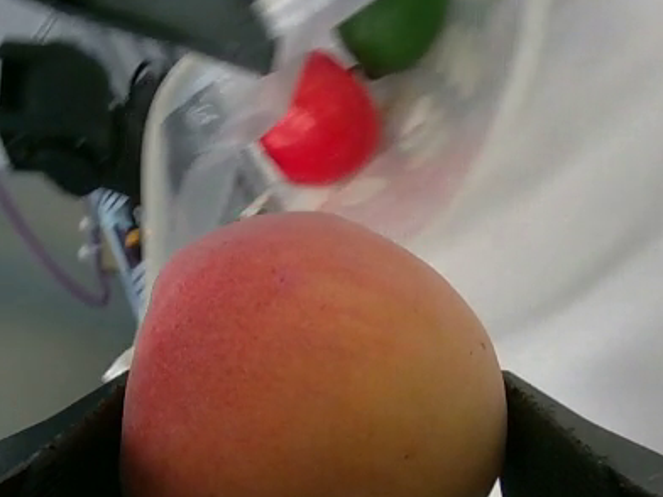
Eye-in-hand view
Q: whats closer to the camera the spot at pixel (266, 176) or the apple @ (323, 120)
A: apple @ (323, 120)
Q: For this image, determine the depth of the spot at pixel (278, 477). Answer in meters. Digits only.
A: 0.099
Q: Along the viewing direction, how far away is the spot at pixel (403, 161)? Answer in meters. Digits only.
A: 0.423
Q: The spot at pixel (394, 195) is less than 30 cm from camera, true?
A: no
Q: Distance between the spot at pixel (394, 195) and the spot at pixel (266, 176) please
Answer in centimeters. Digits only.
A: 10.9
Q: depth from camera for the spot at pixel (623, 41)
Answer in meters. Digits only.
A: 0.355
